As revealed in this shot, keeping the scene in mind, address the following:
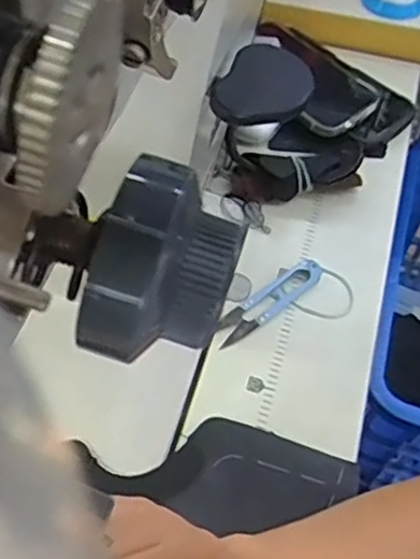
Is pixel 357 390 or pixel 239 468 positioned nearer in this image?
pixel 239 468

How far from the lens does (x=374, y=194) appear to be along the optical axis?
1.895 ft

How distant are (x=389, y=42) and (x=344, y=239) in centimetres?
25.5

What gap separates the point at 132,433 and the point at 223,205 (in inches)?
8.44

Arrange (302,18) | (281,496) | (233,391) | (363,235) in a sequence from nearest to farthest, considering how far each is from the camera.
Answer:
1. (281,496)
2. (233,391)
3. (363,235)
4. (302,18)

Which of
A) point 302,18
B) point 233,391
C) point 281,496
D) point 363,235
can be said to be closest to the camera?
point 281,496

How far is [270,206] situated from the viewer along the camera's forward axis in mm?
559

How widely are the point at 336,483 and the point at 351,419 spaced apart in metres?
0.047

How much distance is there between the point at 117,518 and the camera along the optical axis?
9.07 inches

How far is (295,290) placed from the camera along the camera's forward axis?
0.515 meters

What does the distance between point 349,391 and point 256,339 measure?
0.073 metres

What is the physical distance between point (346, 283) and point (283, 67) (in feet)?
0.730

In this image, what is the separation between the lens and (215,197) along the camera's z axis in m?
0.567

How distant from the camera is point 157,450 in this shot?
1.418ft

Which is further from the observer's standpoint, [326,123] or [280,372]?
[326,123]

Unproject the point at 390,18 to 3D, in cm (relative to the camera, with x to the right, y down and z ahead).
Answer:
(17.5, -25.3, 67.5)

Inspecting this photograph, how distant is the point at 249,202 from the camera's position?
559 mm

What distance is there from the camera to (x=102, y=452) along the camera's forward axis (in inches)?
16.72

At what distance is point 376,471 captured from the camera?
771mm

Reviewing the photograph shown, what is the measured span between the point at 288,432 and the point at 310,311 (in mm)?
100

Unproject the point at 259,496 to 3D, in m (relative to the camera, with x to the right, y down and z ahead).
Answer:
(0.030, 0.134, 0.424)

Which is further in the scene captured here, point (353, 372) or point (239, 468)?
point (353, 372)

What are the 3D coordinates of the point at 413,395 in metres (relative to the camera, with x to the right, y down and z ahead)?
(0.268, 0.153, 0.923)
